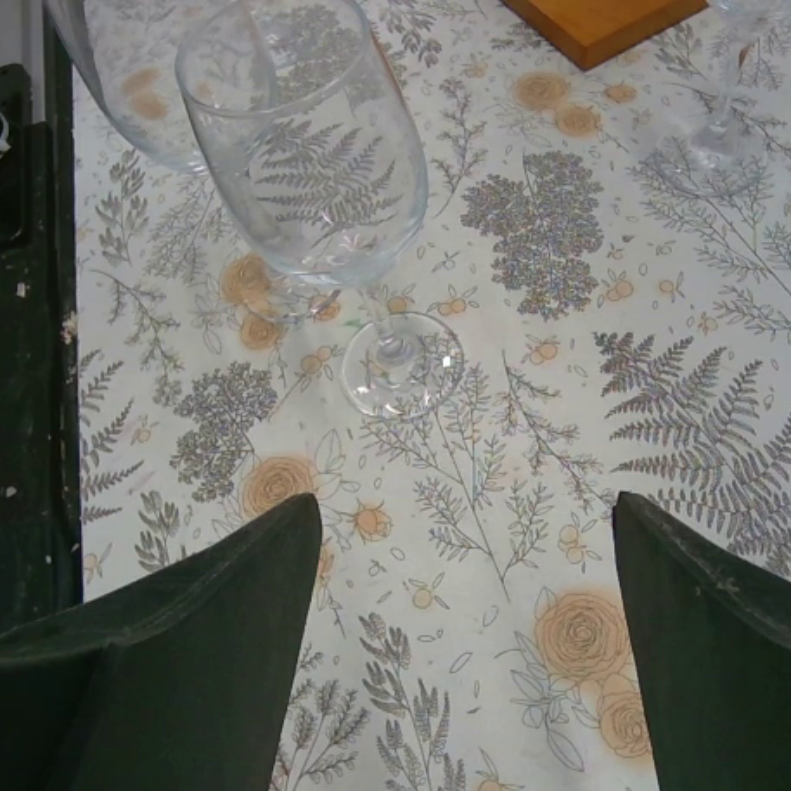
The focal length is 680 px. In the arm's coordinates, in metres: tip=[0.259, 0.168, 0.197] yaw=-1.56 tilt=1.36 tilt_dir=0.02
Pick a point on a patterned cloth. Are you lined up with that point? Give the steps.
Patterned cloth: pixel (769, 359)
Where the gripper would land if lowered straight down: (505, 653)
Error right in the picture ≈ 0.146 m
Error up in the picture ≈ 0.147 m
Picture right, in the arm's axes = (cos(yaw), sin(yaw)) = (cos(-1.56), sin(-1.56)) = (0.011, -1.000)
Picture up, in the arm's axes = (-sin(yaw), cos(yaw)) = (1.000, 0.011)
Move = error right × picture right + error up × picture up = 0.146 × (0.011, -1.000) + 0.147 × (1.000, 0.011) = (0.149, -0.144) m
Goal = tip + move = (0.259, 0.168) + (0.149, -0.144) = (0.408, 0.024) m
Distance to move = √(0.149² + (-0.144)²) = 0.207 m
Lined up (within 0.02 m)? 0.207 ≥ 0.02, so no
